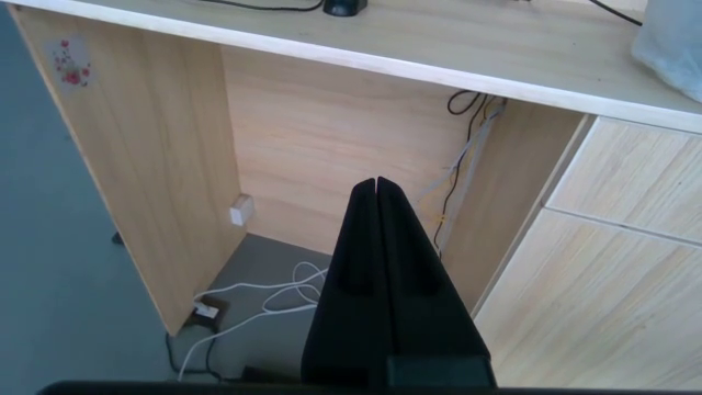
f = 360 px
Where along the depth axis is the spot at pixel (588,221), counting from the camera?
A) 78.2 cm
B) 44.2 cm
B
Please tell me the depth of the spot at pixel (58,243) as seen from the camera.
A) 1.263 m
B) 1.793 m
A
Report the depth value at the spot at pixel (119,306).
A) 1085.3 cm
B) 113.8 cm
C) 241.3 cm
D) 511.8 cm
B
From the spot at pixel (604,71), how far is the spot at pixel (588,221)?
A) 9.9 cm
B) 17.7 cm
B
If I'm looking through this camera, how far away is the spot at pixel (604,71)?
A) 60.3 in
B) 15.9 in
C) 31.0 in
B
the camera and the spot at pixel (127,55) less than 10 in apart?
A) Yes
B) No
B
